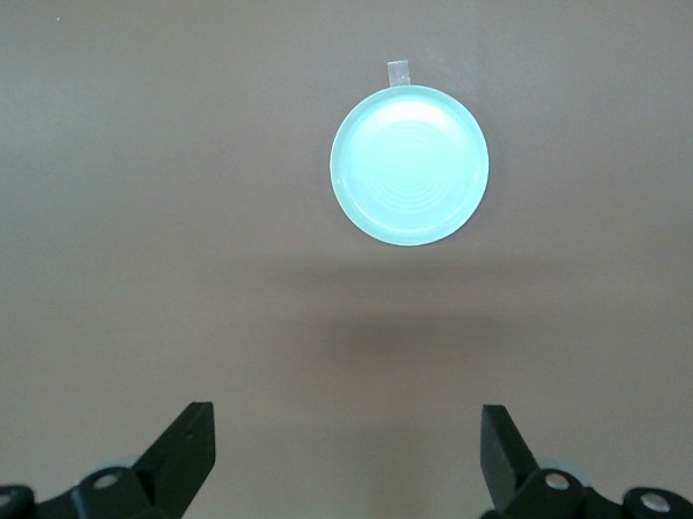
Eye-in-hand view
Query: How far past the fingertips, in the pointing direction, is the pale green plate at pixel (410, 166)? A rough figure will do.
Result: That'd be 15 inches.
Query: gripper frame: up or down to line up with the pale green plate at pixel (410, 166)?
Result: It's up in the gripper's frame.
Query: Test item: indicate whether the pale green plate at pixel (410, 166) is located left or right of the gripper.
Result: Right, no doubt.
